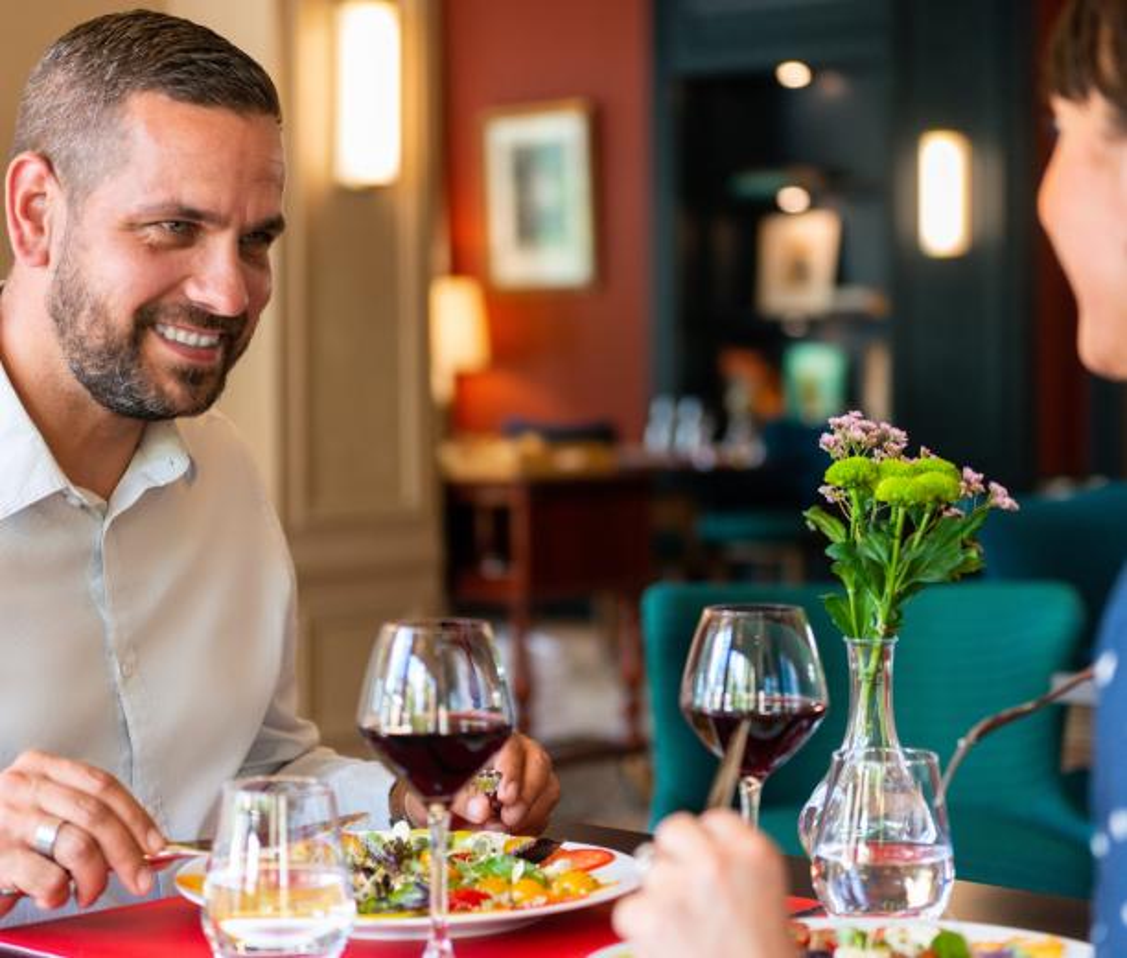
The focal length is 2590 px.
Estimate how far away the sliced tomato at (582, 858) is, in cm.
173.4
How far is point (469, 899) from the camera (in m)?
1.623
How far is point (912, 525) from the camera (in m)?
1.736
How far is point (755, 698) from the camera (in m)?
1.639
